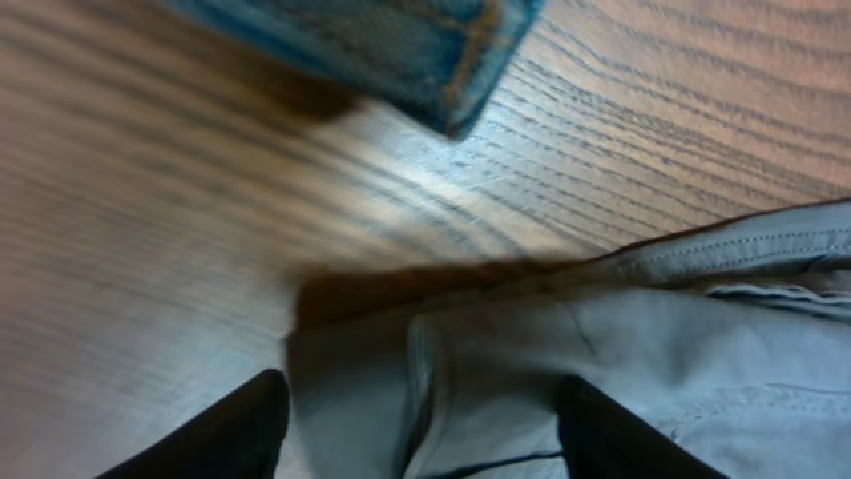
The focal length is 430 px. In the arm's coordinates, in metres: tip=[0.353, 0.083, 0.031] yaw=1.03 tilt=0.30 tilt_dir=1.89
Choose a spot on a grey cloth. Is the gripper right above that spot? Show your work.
Grey cloth: pixel (423, 379)
Spot straight below the gripper: (417, 376)
Offset right in the image: about 0.001 m
Offset up in the image: about 0.000 m
Image right, in the arm's axes = (cos(yaw), sin(yaw)) = (cos(1.03), sin(1.03)) = (0.515, 0.857)
Image up, in the arm's axes = (-sin(yaw), cos(yaw)) = (-0.857, 0.515)
Move = offset right * image right + offset up * image up = 0.001 * (0.515, 0.857) + 0.000 * (-0.857, 0.515) = (0.001, 0.001) m
Target = tip + move = (0.353, 0.083) + (0.001, 0.001) = (0.354, 0.084) m
Distance to move = sqrt(0.001^2 + 0.001^2) = 0.001 m
Lined up (within 0.02 m)? 0.001 < 0.02, so yes
